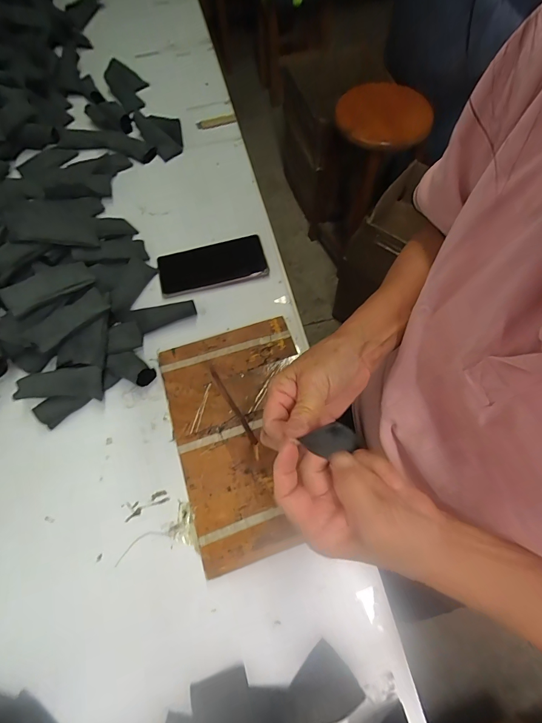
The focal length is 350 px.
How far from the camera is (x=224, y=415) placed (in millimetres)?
424

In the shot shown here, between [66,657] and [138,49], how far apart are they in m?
1.04

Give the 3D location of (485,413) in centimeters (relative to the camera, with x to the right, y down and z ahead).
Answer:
(14.7, 3.6, 23.7)

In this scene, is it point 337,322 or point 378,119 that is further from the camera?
point 337,322

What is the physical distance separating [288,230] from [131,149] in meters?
0.99

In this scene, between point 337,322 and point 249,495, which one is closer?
point 249,495

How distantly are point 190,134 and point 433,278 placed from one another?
0.58 meters

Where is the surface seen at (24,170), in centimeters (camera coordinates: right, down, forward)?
(-44.2, -34.3, 62.0)

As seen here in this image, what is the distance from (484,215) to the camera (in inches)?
9.14

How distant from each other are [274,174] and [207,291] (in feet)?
4.24

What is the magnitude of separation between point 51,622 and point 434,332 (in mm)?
471

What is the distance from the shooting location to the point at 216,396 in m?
0.43

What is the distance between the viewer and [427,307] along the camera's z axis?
284 millimetres

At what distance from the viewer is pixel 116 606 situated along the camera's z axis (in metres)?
0.36

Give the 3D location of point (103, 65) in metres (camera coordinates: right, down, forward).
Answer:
(-0.353, -0.624, 0.729)

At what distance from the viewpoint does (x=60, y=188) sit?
1.880 feet

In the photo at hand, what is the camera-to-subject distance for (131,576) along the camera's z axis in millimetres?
369

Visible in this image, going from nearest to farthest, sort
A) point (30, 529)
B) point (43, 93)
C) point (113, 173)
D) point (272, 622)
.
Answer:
point (272, 622), point (30, 529), point (113, 173), point (43, 93)

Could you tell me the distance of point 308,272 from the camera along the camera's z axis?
1.43 meters

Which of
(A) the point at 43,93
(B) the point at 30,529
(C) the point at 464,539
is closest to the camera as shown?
(C) the point at 464,539

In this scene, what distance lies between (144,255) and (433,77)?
4.814 ft

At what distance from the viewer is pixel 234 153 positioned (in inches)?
25.31
